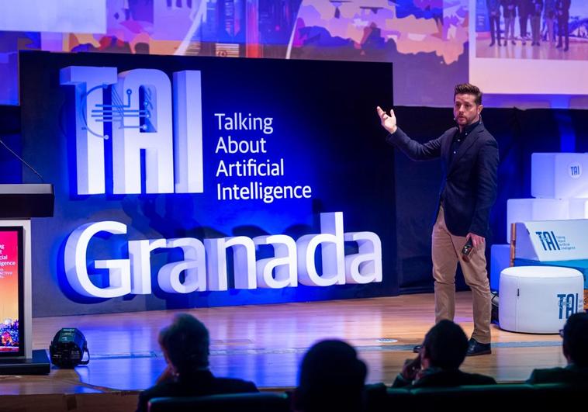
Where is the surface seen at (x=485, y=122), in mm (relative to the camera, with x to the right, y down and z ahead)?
(1813, -784, 15892)

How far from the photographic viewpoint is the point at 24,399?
796cm

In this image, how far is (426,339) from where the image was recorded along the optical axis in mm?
5770

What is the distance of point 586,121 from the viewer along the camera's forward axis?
16.4 meters

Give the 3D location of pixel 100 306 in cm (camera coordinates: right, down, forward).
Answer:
(-157, 82, 1361)

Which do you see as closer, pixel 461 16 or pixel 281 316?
pixel 281 316

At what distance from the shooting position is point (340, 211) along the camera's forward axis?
1499cm

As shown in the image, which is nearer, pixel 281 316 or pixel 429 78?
pixel 281 316

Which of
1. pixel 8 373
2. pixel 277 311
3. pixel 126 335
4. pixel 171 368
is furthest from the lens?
pixel 277 311

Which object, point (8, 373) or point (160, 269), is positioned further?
point (160, 269)

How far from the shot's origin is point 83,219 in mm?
13550

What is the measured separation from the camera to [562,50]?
16.4 metres

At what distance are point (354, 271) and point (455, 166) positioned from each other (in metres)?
4.82

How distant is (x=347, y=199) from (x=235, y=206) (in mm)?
1179

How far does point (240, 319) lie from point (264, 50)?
294 centimetres

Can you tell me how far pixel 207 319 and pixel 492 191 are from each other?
3928 mm

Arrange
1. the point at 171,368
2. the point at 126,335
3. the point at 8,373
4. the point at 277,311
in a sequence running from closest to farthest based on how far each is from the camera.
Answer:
the point at 171,368, the point at 8,373, the point at 126,335, the point at 277,311

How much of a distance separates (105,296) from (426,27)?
169 inches

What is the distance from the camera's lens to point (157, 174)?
13.8m

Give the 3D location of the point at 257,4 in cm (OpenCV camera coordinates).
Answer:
(-32, -176, 1469)

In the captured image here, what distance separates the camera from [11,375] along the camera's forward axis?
8.83m

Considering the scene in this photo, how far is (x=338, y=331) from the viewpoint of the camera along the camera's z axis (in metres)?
11.9

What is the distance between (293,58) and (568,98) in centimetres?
322
